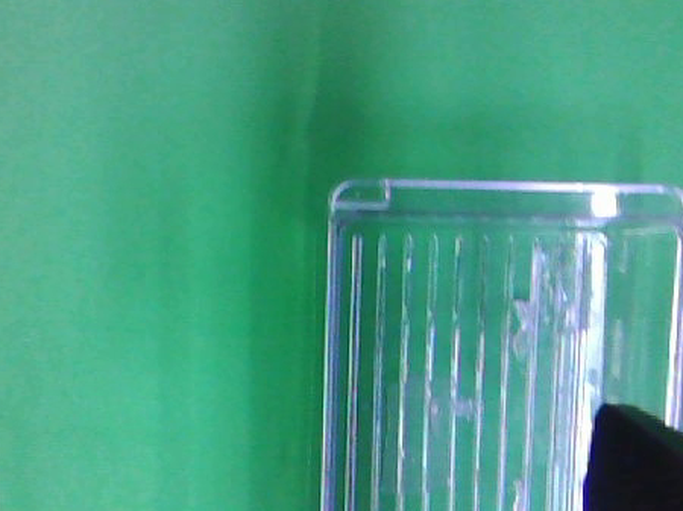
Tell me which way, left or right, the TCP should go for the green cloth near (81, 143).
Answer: Left.
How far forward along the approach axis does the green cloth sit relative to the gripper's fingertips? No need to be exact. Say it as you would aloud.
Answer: Eight inches.
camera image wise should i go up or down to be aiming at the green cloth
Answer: Up.
